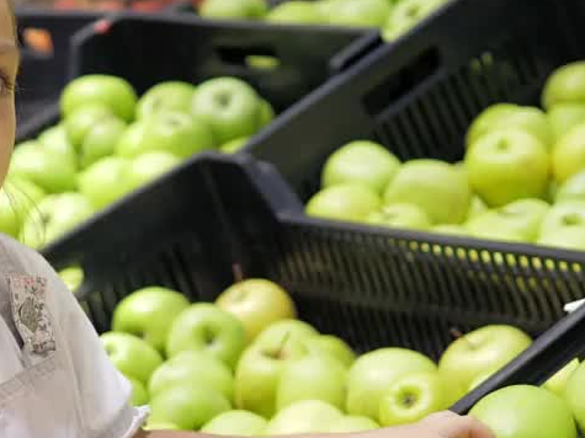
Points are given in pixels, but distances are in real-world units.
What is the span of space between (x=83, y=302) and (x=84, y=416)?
3.00 feet

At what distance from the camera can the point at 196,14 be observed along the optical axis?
134 inches

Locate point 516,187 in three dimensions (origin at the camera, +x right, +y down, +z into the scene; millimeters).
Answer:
(351, -49, 2651)

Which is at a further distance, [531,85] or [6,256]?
[531,85]

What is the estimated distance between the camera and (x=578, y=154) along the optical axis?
8.62 feet

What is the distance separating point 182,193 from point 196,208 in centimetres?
4

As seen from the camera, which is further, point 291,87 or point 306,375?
point 291,87

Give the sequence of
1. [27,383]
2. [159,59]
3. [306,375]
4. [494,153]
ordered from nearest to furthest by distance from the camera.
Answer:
[27,383]
[306,375]
[494,153]
[159,59]

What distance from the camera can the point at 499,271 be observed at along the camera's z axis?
7.29 ft

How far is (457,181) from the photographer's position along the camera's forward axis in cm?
265

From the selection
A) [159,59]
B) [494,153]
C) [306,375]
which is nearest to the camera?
[306,375]

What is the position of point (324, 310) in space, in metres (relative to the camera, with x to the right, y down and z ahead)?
(0.05, 0.14, 2.50)

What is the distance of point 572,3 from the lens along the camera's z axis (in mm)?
2907

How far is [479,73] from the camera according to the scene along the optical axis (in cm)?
291

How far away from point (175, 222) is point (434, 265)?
504mm

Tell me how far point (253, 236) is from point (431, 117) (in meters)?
0.48

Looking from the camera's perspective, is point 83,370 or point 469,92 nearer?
point 83,370

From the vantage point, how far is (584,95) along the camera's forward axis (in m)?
2.81

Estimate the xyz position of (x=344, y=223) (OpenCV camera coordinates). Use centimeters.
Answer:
(7, 1, 240)

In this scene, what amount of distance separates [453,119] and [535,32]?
212 millimetres

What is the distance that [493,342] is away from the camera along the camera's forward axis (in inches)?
82.7

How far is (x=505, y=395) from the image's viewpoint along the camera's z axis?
1.72 meters

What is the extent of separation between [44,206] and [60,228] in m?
0.13
